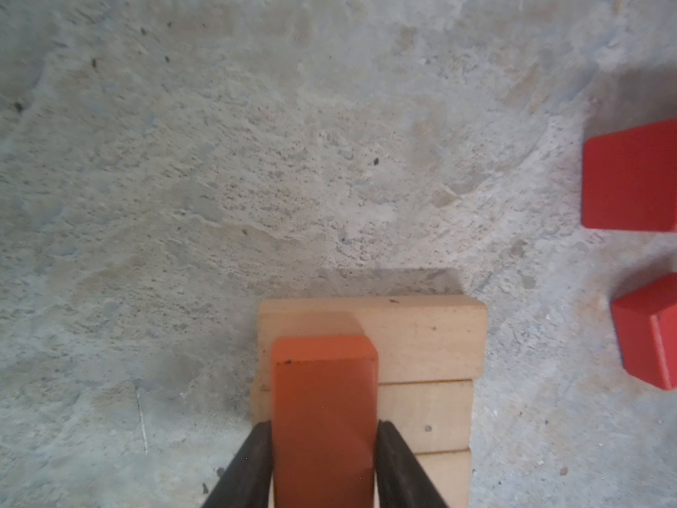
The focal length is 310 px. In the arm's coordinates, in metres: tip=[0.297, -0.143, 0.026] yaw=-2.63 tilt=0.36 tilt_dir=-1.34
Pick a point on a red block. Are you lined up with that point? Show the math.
Red block: pixel (673, 319)
Where the gripper would land: (325, 438)
Error right in the image ≈ 0.122 m
Error up in the image ≈ 0.030 m
Image right, in the arm's axes = (cos(yaw), sin(yaw)) = (cos(-2.63), sin(-2.63)) = (-0.872, -0.490)
Image up, in the arm's axes = (-sin(yaw), cos(yaw)) = (0.490, -0.872)
Move = error right × image right + error up × image up = 0.122 × (-0.872, -0.490) + 0.030 × (0.490, -0.872) = (-0.092, -0.086) m
Target = tip + move = (0.297, -0.143) + (-0.092, -0.086) = (0.205, -0.229) m
Distance to move = √((-0.092)² + (-0.086)²) = 0.126 m
Lined up (within 0.02 m)? 0.126 ≥ 0.02, so no
